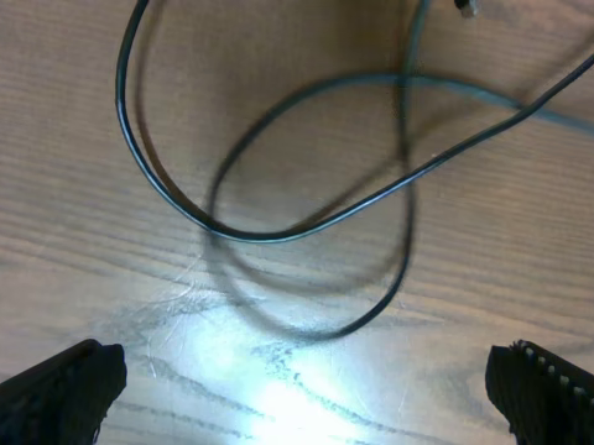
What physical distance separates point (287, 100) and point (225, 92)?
0.113 ft

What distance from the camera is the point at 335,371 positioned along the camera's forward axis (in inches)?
9.44

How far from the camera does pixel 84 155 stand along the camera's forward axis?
224mm

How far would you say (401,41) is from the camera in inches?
8.88

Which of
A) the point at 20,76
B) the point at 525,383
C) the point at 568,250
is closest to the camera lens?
the point at 525,383

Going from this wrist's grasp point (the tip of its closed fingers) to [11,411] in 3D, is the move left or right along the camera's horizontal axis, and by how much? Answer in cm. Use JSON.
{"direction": "left", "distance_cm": 4.8}

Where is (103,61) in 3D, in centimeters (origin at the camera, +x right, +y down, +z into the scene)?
(-10.5, -8.8, 22.0)

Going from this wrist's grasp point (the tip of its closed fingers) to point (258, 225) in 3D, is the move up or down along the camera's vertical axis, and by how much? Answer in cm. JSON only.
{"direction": "up", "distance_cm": 3.2}

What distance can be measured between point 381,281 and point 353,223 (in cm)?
3.9

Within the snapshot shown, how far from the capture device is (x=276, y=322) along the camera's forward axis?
23.6cm

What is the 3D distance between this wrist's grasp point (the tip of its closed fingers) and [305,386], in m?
0.158

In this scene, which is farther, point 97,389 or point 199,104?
point 199,104

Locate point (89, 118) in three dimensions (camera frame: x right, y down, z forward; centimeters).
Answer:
(-11.3, -5.7, 22.2)

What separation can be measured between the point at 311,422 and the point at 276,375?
37mm

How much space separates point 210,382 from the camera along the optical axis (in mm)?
237

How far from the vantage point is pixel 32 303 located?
229mm

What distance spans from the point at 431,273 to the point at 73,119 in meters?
0.221

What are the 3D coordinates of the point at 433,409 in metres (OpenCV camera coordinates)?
(0.085, 0.116, 0.244)

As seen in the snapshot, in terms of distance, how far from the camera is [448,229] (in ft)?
0.773

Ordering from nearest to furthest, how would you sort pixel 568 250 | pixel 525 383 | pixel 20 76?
1. pixel 525 383
2. pixel 20 76
3. pixel 568 250

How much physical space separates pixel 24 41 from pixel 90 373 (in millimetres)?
209

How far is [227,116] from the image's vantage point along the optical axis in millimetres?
225

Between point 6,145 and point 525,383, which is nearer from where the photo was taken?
point 525,383

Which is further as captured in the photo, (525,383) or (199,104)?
(199,104)

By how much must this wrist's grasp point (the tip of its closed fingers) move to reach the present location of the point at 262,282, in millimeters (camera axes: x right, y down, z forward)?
(-21, 1, 138)

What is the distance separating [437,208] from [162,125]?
164 millimetres

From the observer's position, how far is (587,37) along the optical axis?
0.230 m
